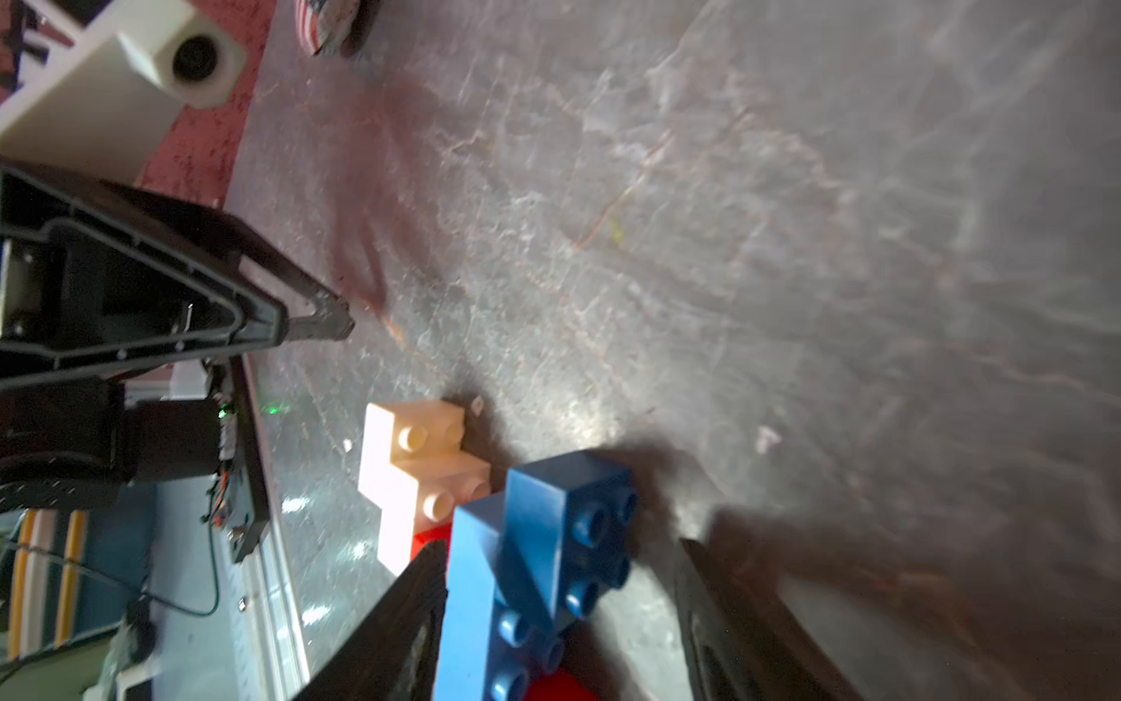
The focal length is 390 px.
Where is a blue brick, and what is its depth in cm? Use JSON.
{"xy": [570, 495], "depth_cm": 9.1}
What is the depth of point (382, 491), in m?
0.139
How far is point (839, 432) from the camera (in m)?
0.083
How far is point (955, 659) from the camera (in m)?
0.071
